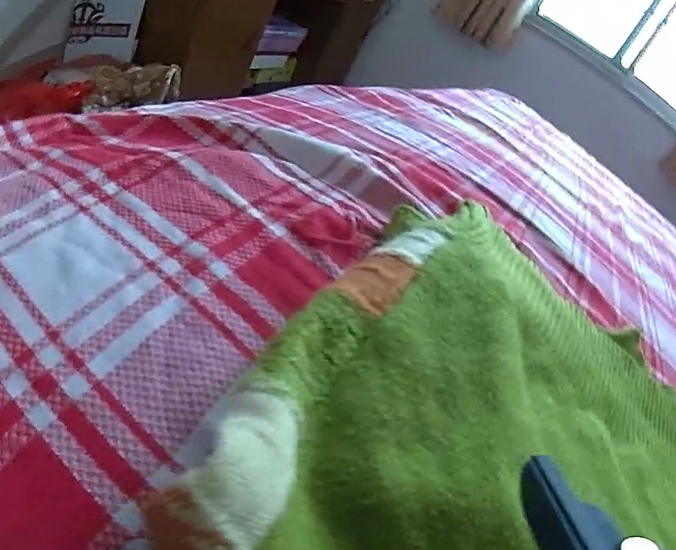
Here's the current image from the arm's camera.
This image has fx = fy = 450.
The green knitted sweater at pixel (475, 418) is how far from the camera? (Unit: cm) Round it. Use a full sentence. Relative to the camera, the green knitted sweater at pixel (475, 418) sits at a depth of 13 centimetres.
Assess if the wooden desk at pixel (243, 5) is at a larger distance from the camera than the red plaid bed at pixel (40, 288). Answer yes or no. Yes
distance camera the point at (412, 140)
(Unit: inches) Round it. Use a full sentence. The point at (412, 140) appears at a camera distance of 15 inches.
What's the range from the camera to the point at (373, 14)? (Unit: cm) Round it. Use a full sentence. The point at (373, 14) appears at a camera distance of 190 centimetres.
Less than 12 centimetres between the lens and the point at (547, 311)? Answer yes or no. No
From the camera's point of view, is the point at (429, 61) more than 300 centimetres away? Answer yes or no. No
